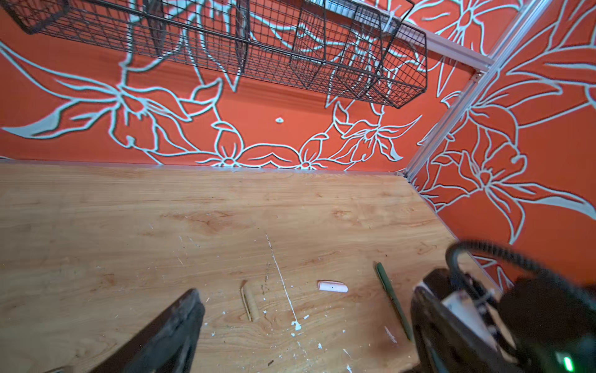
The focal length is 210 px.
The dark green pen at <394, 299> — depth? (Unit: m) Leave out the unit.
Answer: 0.420
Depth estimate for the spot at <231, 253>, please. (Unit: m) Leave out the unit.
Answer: 0.398
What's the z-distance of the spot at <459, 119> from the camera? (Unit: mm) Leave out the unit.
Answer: 702
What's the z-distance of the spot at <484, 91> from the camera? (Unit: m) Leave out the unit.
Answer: 0.639
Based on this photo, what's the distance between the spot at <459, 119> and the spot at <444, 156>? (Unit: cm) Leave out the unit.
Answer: 12.3
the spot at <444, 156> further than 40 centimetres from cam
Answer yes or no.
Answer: yes
